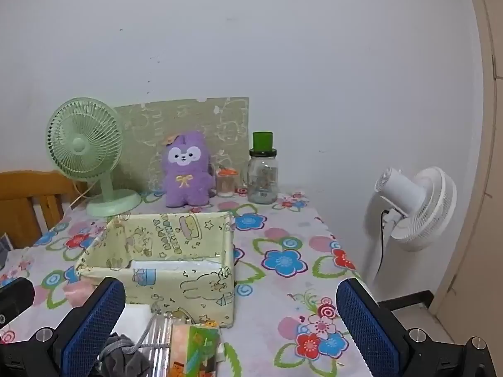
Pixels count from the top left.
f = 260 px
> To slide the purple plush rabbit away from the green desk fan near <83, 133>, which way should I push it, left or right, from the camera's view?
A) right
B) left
A
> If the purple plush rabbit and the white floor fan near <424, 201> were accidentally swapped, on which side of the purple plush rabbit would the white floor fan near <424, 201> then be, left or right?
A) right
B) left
B
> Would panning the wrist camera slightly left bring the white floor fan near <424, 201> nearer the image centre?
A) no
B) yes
A
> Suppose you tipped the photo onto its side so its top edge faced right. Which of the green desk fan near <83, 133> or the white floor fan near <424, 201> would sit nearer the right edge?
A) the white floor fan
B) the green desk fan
B
